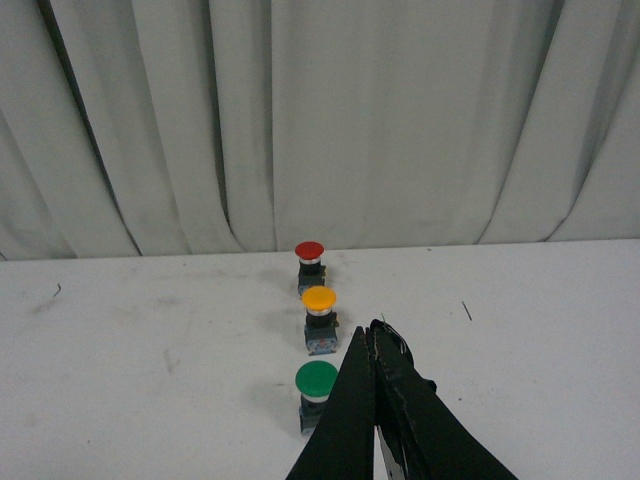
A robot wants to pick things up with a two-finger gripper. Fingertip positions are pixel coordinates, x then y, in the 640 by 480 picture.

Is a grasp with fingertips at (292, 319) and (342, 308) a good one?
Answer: Yes

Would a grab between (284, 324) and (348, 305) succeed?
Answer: Yes

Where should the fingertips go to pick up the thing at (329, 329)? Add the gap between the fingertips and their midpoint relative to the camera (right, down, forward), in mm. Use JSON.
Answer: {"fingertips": [[293, 318], [346, 316]], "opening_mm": 59, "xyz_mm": [-1, 82, 449]}

